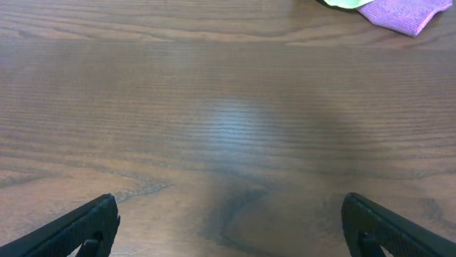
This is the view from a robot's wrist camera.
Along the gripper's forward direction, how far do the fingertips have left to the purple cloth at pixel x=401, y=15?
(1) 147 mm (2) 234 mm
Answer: 2
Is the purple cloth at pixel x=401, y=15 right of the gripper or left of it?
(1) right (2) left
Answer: 1
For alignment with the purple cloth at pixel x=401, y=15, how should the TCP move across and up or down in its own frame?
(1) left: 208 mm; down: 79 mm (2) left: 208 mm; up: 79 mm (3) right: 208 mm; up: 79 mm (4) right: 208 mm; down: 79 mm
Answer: 3
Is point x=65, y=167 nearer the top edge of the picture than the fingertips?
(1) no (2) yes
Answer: 2
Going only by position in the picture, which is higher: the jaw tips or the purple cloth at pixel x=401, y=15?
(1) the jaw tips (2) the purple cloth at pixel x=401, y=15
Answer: 2
